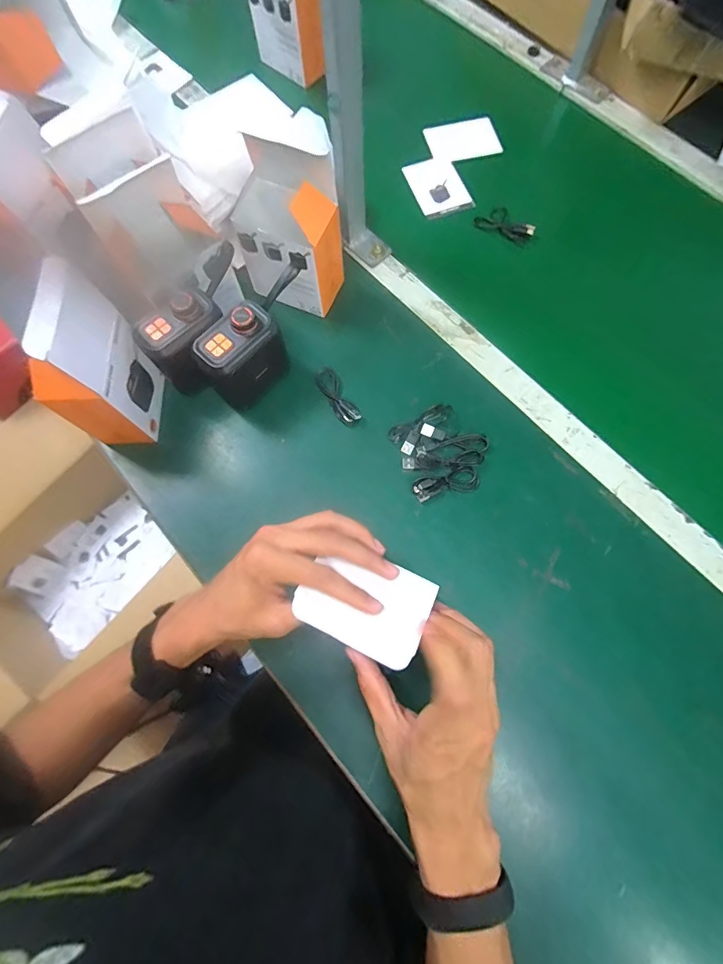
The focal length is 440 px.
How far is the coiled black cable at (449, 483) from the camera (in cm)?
48.3
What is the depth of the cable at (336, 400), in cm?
51.2
